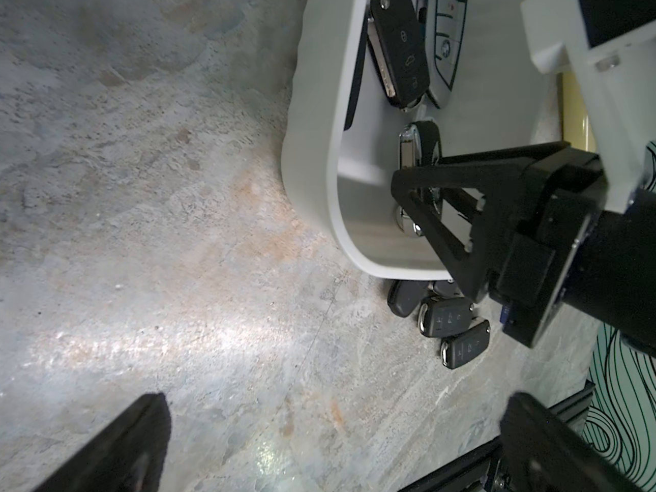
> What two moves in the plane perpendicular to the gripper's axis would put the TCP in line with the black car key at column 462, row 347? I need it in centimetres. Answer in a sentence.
The sideways and vertical offset from the gripper's axis to the black car key at column 462, row 347 is 12.1 centimetres to the right and 16.0 centimetres down.
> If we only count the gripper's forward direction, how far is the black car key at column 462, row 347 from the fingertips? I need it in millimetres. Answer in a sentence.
The black car key at column 462, row 347 lies ahead of the gripper tips, along the gripper axis, by 169 millimetres.
